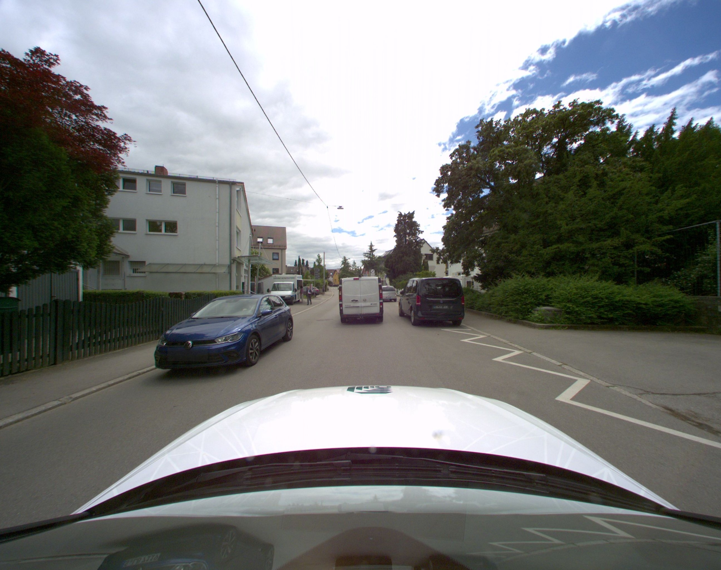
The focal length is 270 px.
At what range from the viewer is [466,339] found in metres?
7.43

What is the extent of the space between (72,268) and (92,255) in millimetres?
445

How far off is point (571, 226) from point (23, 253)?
1520 centimetres

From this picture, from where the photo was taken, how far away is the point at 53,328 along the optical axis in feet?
18.2

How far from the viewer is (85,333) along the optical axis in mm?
6201

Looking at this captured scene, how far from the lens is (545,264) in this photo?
43.6 feet

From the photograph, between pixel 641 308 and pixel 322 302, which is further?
pixel 322 302

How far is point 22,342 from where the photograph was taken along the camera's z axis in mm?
5030

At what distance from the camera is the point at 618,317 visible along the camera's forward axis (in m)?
8.84

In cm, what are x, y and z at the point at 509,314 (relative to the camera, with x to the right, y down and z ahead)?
(586, 126, 1099)

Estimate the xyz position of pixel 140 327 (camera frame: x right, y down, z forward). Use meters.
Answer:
(-6.40, 1.24, 7.69)

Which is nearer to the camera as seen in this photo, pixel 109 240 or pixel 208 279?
pixel 109 240

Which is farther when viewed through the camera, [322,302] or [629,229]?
[322,302]

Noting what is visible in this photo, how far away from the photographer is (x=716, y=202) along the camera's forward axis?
12067 millimetres

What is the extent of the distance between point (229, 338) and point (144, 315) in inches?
173

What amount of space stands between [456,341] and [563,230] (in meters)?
6.94

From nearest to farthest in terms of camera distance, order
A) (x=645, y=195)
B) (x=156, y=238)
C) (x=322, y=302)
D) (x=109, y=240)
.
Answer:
(x=109, y=240), (x=645, y=195), (x=156, y=238), (x=322, y=302)

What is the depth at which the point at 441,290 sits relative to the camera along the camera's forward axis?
1225 centimetres

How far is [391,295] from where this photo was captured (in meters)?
26.6

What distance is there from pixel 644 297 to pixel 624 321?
0.93 meters

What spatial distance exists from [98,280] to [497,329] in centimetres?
1994

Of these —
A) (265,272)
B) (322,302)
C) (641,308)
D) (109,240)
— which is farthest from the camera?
(265,272)

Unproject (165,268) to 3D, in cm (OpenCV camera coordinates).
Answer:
(-1252, -93, 1687)
